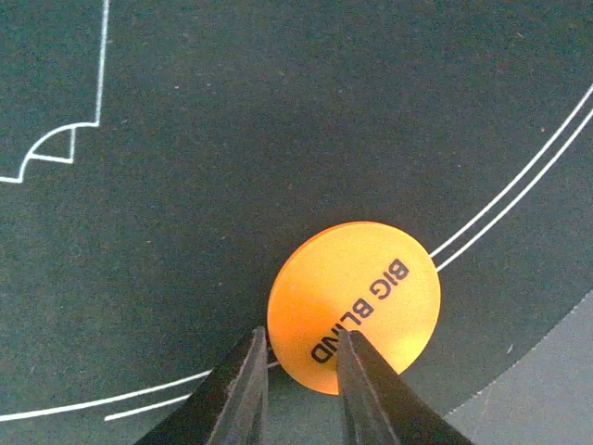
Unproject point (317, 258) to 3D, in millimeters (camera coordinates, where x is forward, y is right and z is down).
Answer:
(90, 6, 8)

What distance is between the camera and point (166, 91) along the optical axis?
7.8 centimetres

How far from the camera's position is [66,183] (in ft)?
0.25

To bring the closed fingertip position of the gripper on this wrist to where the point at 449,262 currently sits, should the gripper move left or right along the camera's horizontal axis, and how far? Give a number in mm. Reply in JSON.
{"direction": "right", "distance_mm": 42}

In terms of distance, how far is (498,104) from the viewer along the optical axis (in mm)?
98

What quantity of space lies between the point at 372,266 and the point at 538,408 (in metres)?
0.09

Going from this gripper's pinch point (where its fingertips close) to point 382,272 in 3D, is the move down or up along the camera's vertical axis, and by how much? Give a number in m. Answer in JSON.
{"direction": "up", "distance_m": 0.021}

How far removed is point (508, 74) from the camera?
9.7 centimetres

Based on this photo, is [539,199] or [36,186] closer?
[36,186]

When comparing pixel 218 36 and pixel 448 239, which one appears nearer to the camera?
pixel 218 36

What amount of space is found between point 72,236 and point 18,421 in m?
0.05

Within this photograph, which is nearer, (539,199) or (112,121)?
(112,121)

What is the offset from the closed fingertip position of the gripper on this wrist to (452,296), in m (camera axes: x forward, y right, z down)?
(0.011, 0.044, -0.012)

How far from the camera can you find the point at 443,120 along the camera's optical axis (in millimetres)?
95

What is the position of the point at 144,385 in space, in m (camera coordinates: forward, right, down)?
(0.090, -0.037, 0.040)

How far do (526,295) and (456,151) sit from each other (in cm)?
5.4

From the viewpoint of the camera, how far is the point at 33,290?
80 mm

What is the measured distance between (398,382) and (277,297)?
0.04m

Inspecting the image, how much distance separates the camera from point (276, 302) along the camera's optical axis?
9.0cm

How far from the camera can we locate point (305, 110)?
8.6cm

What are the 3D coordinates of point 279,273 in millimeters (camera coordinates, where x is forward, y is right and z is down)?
(91, -3, 12)

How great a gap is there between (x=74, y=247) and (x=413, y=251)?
0.08 metres

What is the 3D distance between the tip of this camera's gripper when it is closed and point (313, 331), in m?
0.007

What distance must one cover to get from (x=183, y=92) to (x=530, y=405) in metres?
0.15

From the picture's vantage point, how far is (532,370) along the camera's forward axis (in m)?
0.12
